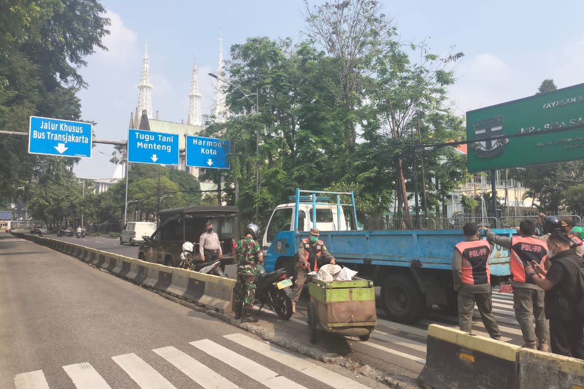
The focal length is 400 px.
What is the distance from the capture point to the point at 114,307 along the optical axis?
821 cm

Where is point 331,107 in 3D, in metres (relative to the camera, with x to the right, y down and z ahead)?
(2.08, -4.58, 21.06)

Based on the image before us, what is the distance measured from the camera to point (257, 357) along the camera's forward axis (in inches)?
200

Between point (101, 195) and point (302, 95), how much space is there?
2439 inches

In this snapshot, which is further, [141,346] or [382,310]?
[382,310]

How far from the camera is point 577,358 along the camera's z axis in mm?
3529

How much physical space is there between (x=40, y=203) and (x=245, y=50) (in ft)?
149

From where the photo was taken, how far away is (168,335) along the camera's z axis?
241 inches

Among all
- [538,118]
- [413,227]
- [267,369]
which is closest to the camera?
[267,369]

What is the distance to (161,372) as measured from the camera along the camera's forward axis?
15.0 ft

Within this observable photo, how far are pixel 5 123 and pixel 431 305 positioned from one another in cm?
2260

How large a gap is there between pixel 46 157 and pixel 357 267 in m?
27.8

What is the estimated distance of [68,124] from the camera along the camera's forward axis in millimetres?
16641

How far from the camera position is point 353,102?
20516mm

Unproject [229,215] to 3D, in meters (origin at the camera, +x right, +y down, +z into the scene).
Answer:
(-1.95, 0.66, 12.51)

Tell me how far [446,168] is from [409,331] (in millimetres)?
14031

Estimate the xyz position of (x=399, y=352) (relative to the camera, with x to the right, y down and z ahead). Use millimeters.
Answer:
(1422, 2083, 5301)

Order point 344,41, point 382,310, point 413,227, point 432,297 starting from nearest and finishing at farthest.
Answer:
point 432,297, point 382,310, point 413,227, point 344,41

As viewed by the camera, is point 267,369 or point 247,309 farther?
point 247,309

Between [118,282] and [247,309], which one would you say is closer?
[247,309]

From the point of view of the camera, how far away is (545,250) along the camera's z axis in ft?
15.4

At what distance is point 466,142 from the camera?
12008mm

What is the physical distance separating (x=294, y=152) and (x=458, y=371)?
1812 cm
